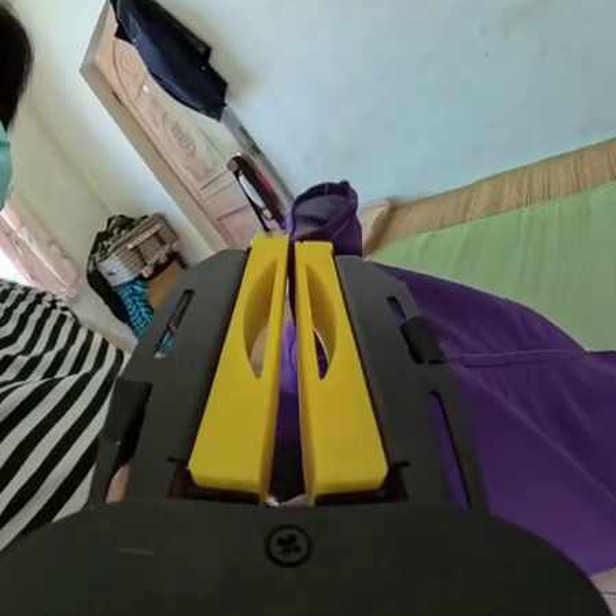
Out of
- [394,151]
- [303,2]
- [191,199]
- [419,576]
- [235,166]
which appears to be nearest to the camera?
[419,576]

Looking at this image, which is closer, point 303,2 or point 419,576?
point 419,576

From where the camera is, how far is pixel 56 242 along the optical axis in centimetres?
329.2

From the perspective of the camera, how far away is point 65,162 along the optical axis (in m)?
3.31

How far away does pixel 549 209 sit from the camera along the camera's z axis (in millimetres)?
1072

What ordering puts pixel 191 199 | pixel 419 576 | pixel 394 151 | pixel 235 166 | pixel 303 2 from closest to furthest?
1. pixel 419 576
2. pixel 303 2
3. pixel 394 151
4. pixel 235 166
5. pixel 191 199

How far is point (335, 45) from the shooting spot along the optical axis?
1.37 metres

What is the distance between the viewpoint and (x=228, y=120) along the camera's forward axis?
192.9cm

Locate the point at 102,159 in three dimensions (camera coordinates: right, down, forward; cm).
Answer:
(-188.6, -130.6, 302.8)

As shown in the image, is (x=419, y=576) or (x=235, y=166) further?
(x=235, y=166)

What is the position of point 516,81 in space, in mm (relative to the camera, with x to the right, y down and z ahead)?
(781, -795, 1133)

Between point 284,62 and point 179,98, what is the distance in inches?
26.45

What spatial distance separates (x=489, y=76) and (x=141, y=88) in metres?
2.21

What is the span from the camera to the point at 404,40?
1.23m

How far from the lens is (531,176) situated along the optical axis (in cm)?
125.8

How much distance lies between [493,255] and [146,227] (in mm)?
2770

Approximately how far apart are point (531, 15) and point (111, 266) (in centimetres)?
326.6

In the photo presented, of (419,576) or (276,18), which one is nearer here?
(419,576)

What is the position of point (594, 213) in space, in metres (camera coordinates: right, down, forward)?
(0.834, -0.242, 0.917)

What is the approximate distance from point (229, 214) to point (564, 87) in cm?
225.1

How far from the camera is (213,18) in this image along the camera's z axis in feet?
4.95

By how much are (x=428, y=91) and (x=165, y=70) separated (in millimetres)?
1331

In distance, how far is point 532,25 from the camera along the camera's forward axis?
0.96 meters
